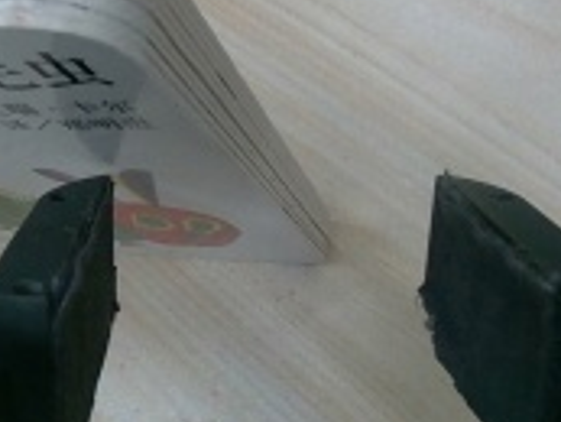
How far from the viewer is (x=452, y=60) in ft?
0.602

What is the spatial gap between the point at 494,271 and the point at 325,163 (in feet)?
0.329

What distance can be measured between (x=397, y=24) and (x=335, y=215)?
0.178 ft

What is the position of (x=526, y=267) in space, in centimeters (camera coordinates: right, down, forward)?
(2.6, 0.6, 8.0)

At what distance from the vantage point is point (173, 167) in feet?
0.311

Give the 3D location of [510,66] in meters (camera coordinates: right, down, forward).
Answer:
(0.056, -0.036, 0.180)

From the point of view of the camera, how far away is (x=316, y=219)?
0.162 metres

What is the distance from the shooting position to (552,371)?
7.6 cm

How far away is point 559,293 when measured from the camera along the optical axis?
7.4 cm

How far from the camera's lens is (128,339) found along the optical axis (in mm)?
183

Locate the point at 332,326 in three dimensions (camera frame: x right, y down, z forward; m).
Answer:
(0.012, 0.028, 0.173)

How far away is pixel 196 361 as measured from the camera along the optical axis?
17.8 centimetres

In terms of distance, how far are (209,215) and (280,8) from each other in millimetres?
88

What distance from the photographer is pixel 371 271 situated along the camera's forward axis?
0.175 meters

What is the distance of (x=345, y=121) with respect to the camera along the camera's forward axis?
7.31 inches
